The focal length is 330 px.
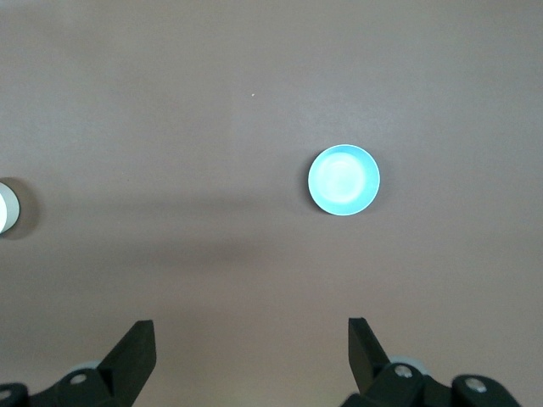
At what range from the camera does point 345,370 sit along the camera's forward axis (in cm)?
65.2

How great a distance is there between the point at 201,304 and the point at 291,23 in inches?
21.28

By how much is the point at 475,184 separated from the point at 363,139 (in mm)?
220

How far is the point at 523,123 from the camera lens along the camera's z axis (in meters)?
0.570

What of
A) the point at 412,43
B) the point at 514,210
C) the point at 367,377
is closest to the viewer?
the point at 367,377

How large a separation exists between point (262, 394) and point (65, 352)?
1.352 ft

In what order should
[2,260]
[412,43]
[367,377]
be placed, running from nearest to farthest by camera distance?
[367,377], [412,43], [2,260]

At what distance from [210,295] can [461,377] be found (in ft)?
1.906

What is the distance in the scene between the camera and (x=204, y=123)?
23.10 inches

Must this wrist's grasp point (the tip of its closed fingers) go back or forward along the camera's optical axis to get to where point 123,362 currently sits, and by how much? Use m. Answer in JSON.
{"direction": "back", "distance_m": 0.045}

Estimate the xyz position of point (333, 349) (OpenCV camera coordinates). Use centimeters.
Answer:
(11.9, 28.7, 64.6)

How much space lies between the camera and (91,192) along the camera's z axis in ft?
2.011

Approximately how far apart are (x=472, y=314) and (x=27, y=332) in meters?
0.885

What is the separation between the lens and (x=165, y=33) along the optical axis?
1.855 ft

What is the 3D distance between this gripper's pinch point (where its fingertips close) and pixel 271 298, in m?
0.486

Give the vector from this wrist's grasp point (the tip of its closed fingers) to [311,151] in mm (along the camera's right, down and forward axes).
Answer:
(79, -156, 425)

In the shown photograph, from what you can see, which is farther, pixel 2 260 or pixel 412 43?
pixel 2 260

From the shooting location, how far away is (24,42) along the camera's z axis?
0.575m

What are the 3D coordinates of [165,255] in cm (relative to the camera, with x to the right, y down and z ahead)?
(-20.8, 9.7, 62.7)

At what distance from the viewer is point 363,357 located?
0.401 feet

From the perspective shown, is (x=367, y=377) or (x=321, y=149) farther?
(x=321, y=149)

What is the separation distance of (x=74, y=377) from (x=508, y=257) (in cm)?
71.2

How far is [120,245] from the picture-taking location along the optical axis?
2.059 feet

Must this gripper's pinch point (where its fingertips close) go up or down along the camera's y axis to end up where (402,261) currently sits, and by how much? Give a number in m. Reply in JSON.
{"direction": "down", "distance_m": 0.047}

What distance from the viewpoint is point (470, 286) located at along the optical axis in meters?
0.617

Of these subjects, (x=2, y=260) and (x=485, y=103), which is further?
(x=2, y=260)

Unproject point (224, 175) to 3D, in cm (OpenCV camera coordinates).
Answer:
(-9.0, -5.3, 60.0)
